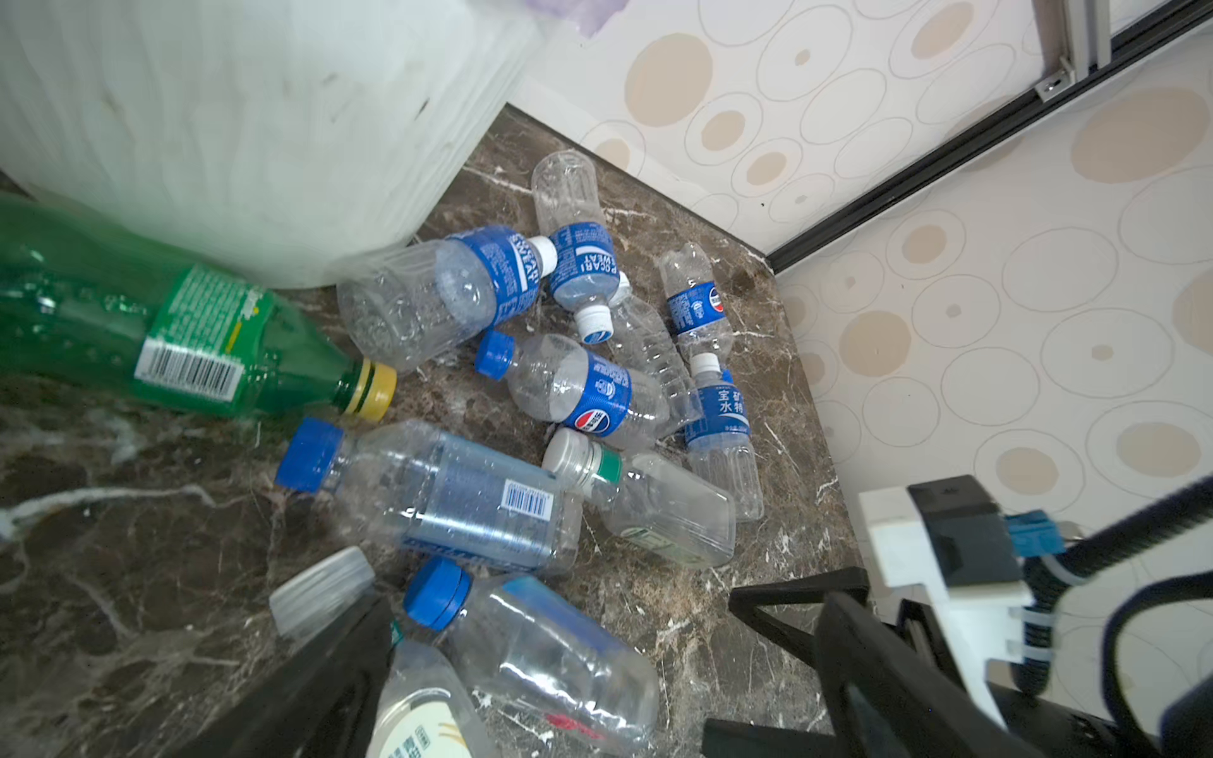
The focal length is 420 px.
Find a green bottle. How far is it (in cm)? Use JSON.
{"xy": [164, 328], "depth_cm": 16.7}
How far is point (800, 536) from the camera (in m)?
0.532
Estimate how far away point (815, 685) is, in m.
0.452
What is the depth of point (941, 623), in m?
0.166
